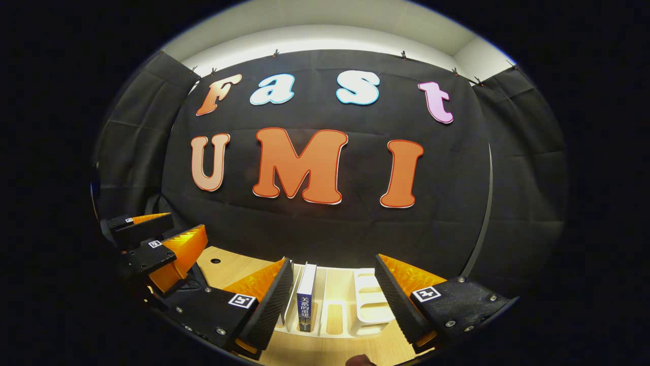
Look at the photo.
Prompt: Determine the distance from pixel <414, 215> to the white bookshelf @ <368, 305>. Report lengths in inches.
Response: 18 inches

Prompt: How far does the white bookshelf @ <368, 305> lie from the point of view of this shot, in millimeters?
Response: 297 millimeters

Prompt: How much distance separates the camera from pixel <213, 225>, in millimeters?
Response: 686 millimeters

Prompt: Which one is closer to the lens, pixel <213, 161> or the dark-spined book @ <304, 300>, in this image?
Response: the dark-spined book @ <304, 300>

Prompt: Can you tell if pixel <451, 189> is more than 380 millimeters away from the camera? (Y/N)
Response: Y

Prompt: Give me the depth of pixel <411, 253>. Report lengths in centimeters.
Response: 63 centimeters

